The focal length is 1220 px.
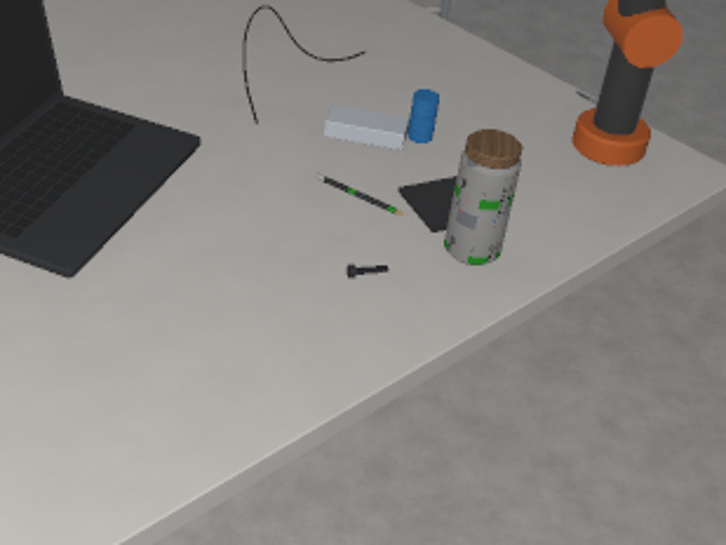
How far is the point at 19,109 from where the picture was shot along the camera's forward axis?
4.723 feet

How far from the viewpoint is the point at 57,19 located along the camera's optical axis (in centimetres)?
169.9

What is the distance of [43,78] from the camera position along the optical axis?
1.475 metres

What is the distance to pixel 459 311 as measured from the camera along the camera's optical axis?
1.291 metres

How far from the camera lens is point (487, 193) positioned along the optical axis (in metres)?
1.290

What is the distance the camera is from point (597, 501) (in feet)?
6.440

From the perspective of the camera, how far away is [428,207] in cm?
142.1

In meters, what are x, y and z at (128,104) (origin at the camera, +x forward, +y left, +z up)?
(1.541, 0.303, 0.216)

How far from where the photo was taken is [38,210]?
132.5 cm

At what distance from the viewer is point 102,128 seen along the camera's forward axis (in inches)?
57.77

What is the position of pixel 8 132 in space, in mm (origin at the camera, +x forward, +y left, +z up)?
(1426, 427, 168)
